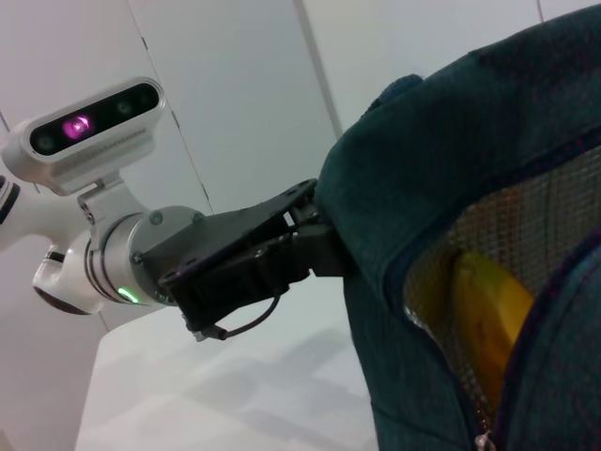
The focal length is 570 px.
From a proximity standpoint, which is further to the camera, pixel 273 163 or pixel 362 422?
pixel 273 163

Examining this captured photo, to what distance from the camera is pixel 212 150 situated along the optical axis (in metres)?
1.353

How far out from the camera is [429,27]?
82.2 centimetres

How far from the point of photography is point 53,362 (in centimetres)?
136.5

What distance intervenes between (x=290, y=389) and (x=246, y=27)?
1077 mm

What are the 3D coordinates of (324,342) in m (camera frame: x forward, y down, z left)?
(0.473, 0.096, -0.015)

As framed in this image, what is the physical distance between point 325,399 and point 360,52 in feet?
2.753

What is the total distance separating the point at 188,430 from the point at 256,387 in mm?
58

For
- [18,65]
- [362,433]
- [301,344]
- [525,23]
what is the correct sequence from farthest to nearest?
[18,65], [525,23], [301,344], [362,433]

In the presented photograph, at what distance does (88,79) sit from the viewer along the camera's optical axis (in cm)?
126.5

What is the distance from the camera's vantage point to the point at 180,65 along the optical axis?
4.280ft

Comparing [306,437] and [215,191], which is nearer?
[306,437]

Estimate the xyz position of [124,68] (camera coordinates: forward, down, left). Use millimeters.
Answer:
(1277, -356, 406)

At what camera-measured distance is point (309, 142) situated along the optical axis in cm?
139.7

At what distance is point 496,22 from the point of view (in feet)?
2.235

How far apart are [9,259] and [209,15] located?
71.4cm

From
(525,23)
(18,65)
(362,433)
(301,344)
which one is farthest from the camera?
(18,65)

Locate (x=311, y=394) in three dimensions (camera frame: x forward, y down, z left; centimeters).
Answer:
(40.8, 11.9, -0.3)

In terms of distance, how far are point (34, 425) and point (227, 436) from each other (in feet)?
3.980

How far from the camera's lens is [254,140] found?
1370 mm

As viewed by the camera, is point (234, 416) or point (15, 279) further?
point (15, 279)

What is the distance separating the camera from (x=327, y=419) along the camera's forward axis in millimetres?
375

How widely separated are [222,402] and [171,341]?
0.514ft
